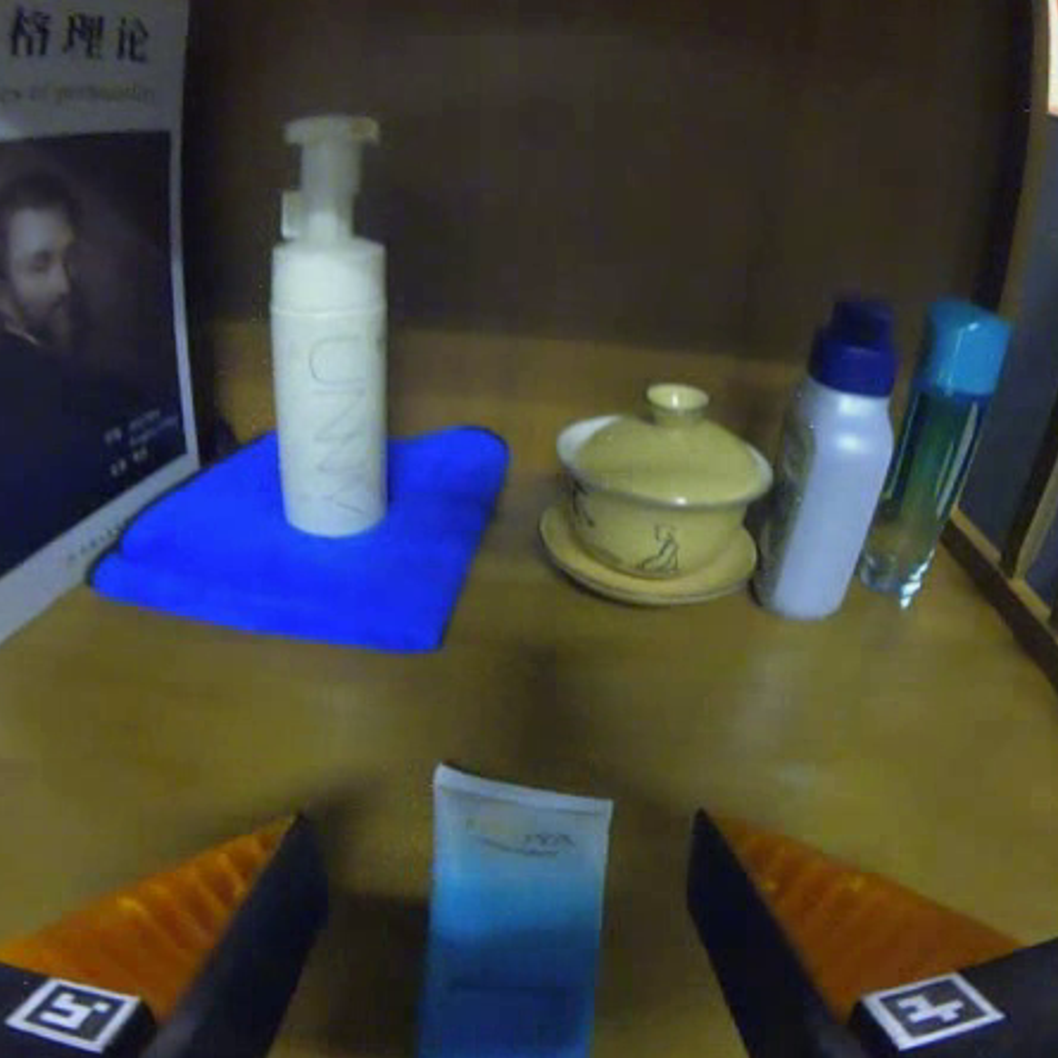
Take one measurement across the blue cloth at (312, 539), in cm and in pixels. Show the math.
Physical size ≈ 14.2 cm
Endpoints: (122, 539), (479, 539)
Size in the image = 479 − 122 = 357 px
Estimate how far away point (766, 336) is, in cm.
36.6
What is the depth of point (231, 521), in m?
0.291
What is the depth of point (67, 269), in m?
0.243
